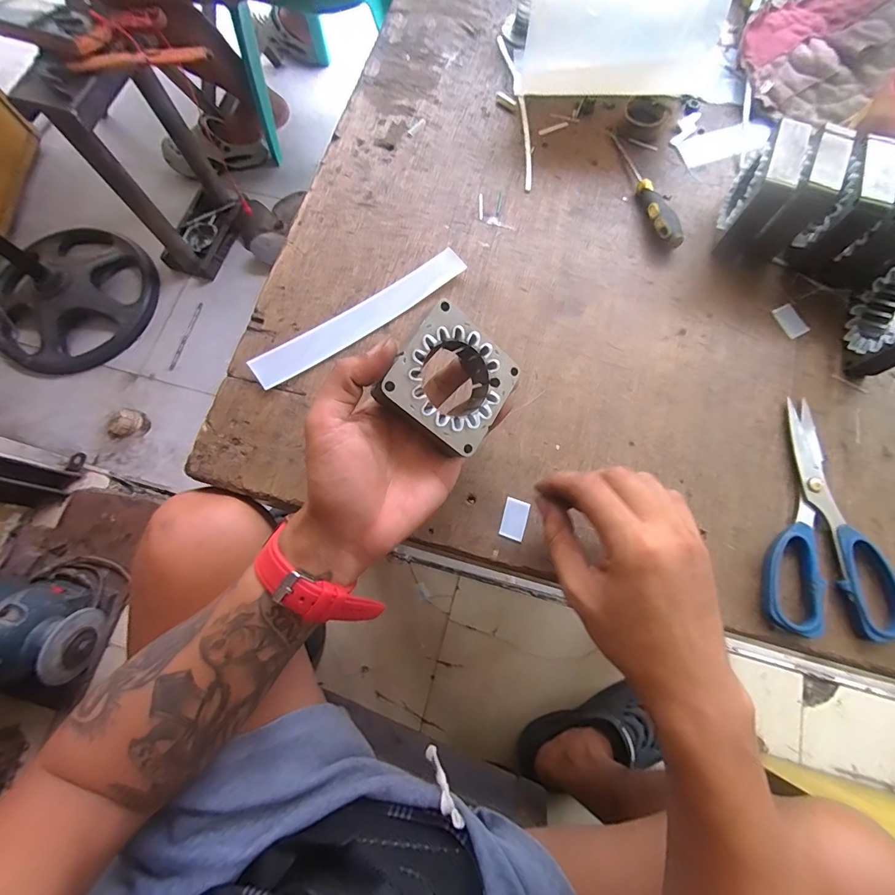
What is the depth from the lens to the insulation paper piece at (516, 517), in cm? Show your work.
Opposite edges: (520, 500), (509, 540)
Real size across the line of sight ≈ 3.2 cm
Size in pixels = √((520 - 509)² + (540 - 500)²) = 41 px
Focal length ≈ 430 px
Distance from the camera = focal length · real size / size in pixels = 430 · 3.2 / 41 = 33.6 cm
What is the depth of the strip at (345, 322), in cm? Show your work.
Opposite edges: (256, 378), (463, 261)
Real size across the line of sight ≈ 20.7 cm
Size in pixels = √((463 - 256)² + (378 - 261)²) = 238 px
Distance from the camera = focal length · real size / size in pixels = 430 · 20.7 / 238 = 37.4 cm
